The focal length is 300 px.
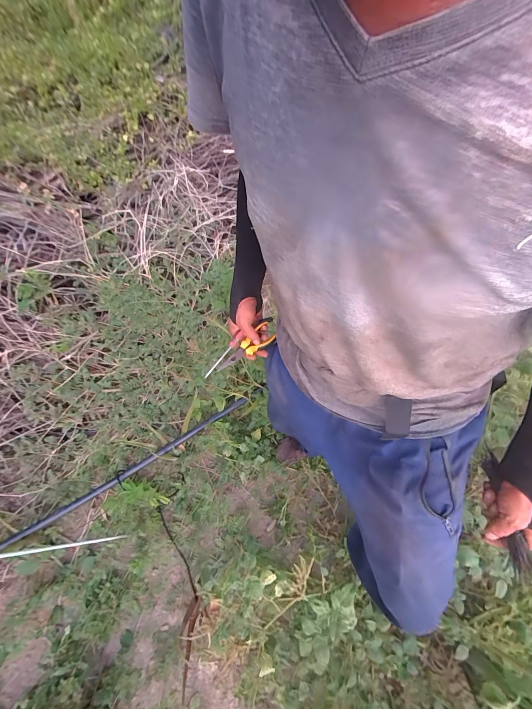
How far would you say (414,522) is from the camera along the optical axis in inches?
17.43

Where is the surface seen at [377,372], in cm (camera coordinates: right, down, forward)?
(12.0, 2.0, 31.8)

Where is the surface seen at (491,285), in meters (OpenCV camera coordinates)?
(0.145, -0.045, 0.191)

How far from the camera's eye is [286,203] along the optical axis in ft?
0.76

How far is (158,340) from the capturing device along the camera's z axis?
146.9 centimetres

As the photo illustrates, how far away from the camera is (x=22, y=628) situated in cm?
95.0

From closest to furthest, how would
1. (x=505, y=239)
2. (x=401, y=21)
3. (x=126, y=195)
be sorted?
(x=401, y=21), (x=505, y=239), (x=126, y=195)

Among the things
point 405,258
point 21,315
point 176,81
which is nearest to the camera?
point 405,258

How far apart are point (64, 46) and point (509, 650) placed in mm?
3402

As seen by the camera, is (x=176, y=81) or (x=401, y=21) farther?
(x=176, y=81)

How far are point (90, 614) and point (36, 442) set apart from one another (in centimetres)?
66.3

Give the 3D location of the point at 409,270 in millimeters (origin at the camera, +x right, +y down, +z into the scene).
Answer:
(96, -56, 198)

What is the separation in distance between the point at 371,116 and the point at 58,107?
2559mm

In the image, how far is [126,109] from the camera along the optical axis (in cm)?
186.5

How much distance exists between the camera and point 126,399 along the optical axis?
4.326 ft

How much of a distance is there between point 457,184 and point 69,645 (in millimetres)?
1507

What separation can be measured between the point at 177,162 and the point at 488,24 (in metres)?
1.91

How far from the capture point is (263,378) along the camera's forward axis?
119.2 centimetres

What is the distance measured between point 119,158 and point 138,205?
0.44m

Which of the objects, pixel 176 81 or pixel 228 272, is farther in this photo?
pixel 176 81

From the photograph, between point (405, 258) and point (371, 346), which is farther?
point (371, 346)

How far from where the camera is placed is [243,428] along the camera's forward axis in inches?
49.91

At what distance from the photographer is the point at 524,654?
2.067ft
